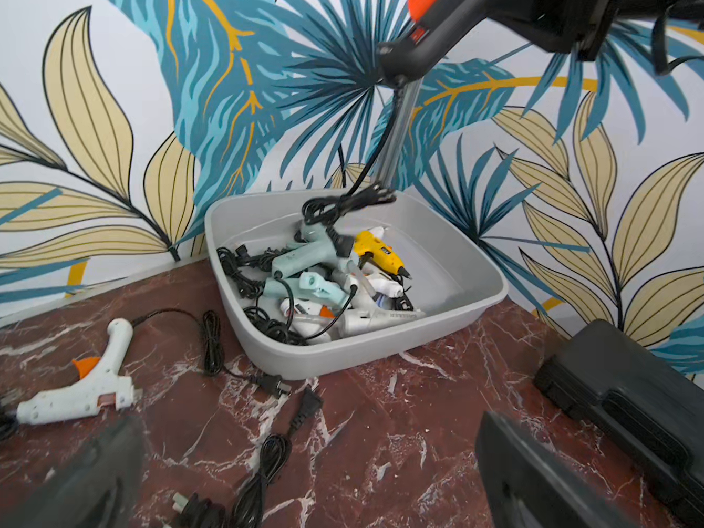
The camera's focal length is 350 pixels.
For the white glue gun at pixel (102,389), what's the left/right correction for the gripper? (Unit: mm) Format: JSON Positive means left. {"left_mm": 226}
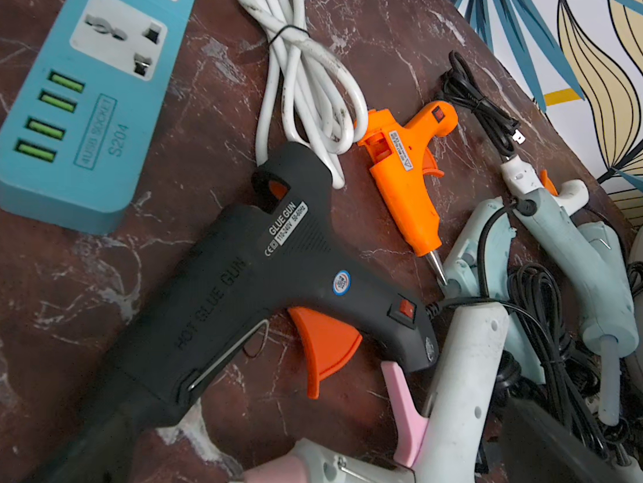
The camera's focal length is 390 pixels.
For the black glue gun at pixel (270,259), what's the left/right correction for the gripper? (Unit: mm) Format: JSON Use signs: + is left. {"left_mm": 22}
